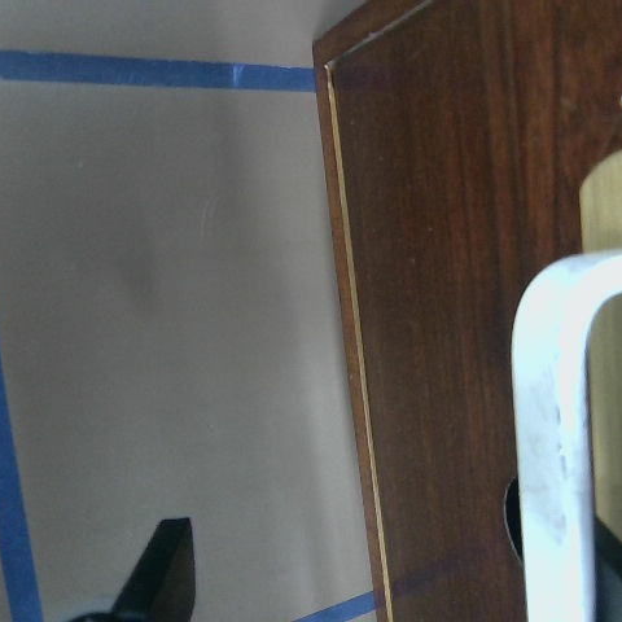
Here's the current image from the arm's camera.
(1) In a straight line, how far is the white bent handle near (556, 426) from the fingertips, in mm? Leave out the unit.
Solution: 63
